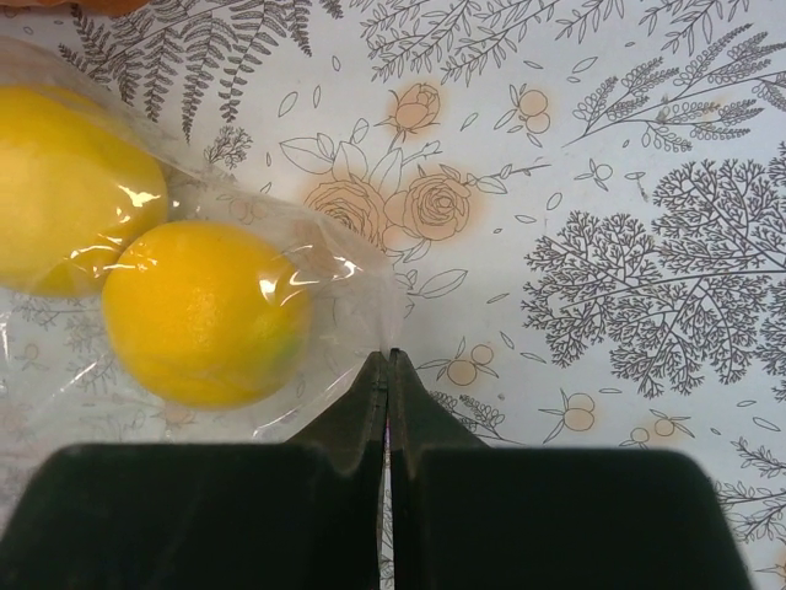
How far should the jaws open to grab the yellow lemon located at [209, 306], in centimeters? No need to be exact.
The physical width of the yellow lemon located at [209, 306] comes out to 7 centimeters.
